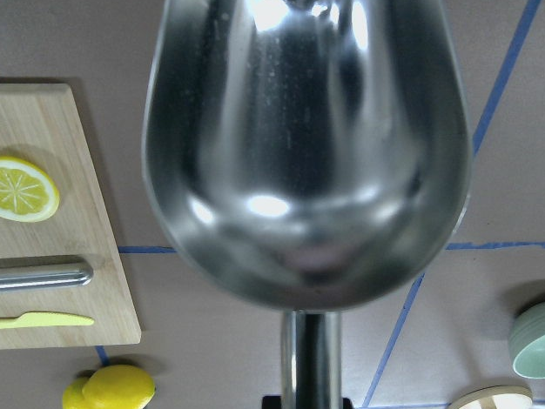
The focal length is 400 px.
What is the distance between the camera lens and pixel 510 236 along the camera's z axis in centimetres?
44.2

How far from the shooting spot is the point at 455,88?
0.143 meters

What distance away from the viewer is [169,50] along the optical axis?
110 millimetres

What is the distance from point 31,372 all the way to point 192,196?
603mm

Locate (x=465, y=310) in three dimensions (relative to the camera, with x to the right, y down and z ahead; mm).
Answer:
(254, 139, 530)

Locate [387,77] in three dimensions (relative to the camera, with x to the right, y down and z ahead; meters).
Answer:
(0.030, -0.033, 0.106)

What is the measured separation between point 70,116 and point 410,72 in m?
0.274

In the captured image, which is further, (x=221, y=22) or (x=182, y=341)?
(x=182, y=341)

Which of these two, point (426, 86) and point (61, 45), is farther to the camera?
point (61, 45)

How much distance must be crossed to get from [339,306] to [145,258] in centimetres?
36.8

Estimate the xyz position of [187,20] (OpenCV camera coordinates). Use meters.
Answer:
(-0.023, -0.050, 0.109)

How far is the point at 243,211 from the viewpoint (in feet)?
0.310

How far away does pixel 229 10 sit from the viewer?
0.341 feet

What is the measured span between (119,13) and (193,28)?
0.203 m

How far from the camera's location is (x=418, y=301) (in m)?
0.510

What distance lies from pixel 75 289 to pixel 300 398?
0.407 meters

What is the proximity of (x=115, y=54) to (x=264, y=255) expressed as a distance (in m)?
0.257

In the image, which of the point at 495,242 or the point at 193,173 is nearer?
the point at 193,173

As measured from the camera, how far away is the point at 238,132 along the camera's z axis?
98mm

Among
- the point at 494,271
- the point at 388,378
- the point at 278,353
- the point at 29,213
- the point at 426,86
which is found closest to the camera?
the point at 426,86

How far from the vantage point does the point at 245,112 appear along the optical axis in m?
0.099

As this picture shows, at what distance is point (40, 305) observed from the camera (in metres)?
0.439

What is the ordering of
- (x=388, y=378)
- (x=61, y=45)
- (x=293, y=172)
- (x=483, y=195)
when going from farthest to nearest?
(x=388, y=378), (x=483, y=195), (x=61, y=45), (x=293, y=172)
